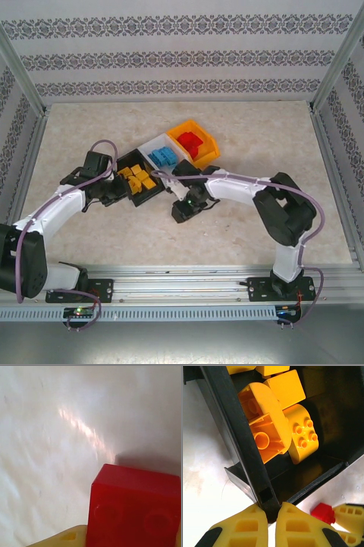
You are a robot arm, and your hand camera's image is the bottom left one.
Please identify which of pixel x=0, y=523 and pixel x=101, y=539 is nearest the camera.

pixel x=101, y=539

From where this photo was taken, how far away is the red lego at x=135, y=521? I need it in meters. Roughly is fine. Digits only.

0.08

Estimate the distance from the camera to pixel x=54, y=414. I need it in meters. Roughly is fine. Digits only.

0.11

Is the distance from the camera to pixel x=29, y=472 greater than the distance to pixel x=93, y=400? True or false?

True

Depth to pixel x=156, y=434, please. I need it in meters. Roughly is fine. Digits only.

0.09

how far is it pixel x=93, y=400 to pixel x=54, y=414
I need it in meters. Roughly is fine. Digits only.

0.02

What's the z-distance of pixel x=96, y=479 from the camera? I need it in meters. Roughly is fine. Digits only.

0.08

How far apart are pixel x=101, y=539 and pixel x=0, y=523 in real space, point to point? I need it in meters. Roughly is fine. Digits only.

0.09

